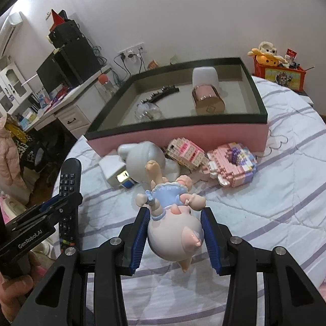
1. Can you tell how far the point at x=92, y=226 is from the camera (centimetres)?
19.5
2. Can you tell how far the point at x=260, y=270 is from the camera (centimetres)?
5.5
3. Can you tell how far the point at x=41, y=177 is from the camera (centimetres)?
186.6
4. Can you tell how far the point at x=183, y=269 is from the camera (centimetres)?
9.9
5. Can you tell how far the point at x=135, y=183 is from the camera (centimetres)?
21.7
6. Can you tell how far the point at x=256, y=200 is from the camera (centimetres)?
14.2
